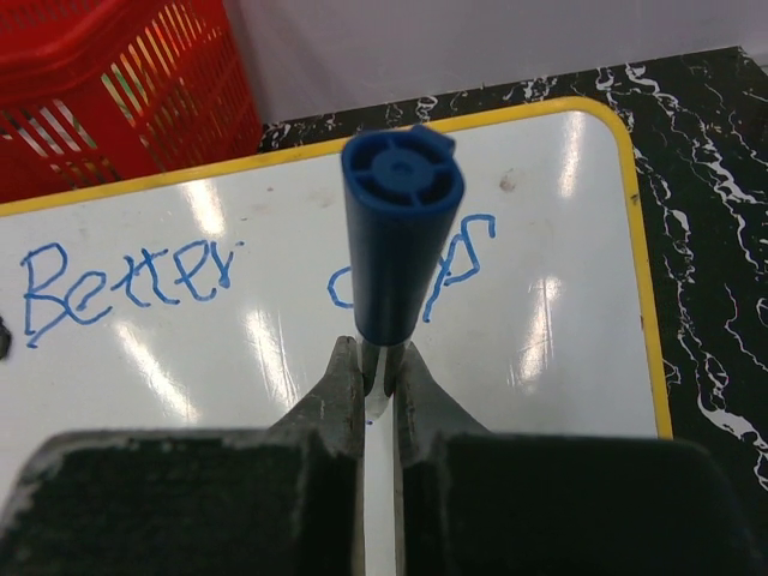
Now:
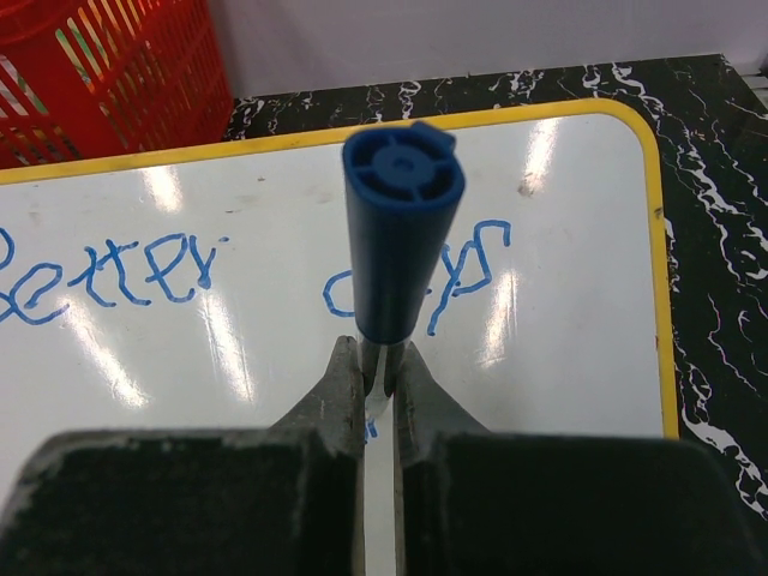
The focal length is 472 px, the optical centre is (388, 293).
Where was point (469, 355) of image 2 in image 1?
[461, 340]
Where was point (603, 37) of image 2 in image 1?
[614, 40]
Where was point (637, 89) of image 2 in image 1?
[651, 87]
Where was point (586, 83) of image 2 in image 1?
[599, 85]
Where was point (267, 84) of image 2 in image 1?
[292, 109]
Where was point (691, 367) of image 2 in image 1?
[707, 356]
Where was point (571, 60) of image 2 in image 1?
[584, 64]
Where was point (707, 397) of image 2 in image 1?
[724, 385]
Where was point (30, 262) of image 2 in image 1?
[80, 271]
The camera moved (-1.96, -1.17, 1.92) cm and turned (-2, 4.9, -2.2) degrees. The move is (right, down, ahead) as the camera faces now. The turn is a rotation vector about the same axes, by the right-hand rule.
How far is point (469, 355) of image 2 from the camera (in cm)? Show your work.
In image 1: (461, 340)
Lens distortion: small
With the camera's turn undone = (461, 340) rotated by (2, -4.9, 2.2) degrees = (418, 325)
Shift in x = 418 - 469 = -51 px
Pixels from centre = 418 - 388 = 30 px
Depth = (focal length · move right - pixels from centre · move ahead) / shift = (472 · (-1.96) - 30 · 1.92) / (-51) = (-925.12 - 57.6) / (-51) = -982.72 / (-51) = 19.3 cm
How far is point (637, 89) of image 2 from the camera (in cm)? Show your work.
In image 1: (651, 87)
Lens distortion: small
With the camera's turn undone = (651, 87) rotated by (2, -4.9, 2.2) degrees = (612, 86)
Shift in x = 612 - 637 = -25 px
Pixels from centre = 612 - 388 = 224 px
Depth = (focal length · move right - pixels from centre · move ahead) / shift = (472 · (-1.96) - 224 · 1.92) / (-25) = (-925.12 - 430.08) / (-25) = -1355.2 / (-25) = 54.2 cm
